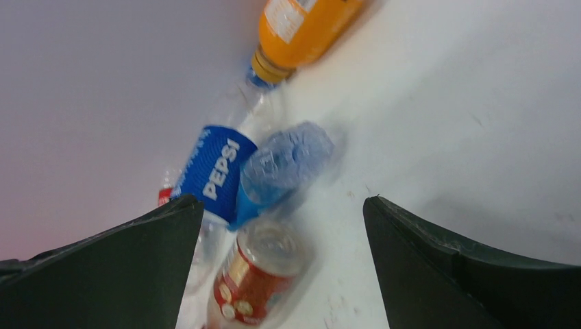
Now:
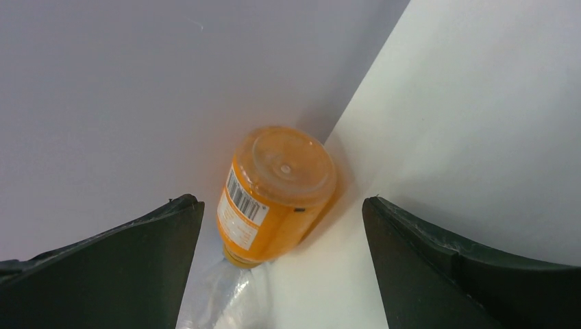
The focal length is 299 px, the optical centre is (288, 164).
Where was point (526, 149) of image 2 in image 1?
out of view
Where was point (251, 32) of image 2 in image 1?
out of view
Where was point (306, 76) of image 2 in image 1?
out of view
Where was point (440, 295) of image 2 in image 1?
on the gripper
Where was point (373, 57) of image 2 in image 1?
out of view
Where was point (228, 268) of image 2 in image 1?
[244, 95]
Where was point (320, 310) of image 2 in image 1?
[335, 95]
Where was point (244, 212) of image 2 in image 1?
[298, 0]
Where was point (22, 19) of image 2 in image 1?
out of view
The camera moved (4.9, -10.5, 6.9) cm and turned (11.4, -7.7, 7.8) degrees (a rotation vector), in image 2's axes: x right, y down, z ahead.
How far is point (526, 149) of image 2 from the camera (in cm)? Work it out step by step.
Same point in image 1: out of view, so can't triangulate
Depth by eye ≈ 10.4 cm
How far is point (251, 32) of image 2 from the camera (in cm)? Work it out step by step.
Same point in image 1: out of view, so can't triangulate
Depth by eye ≈ 16.6 cm
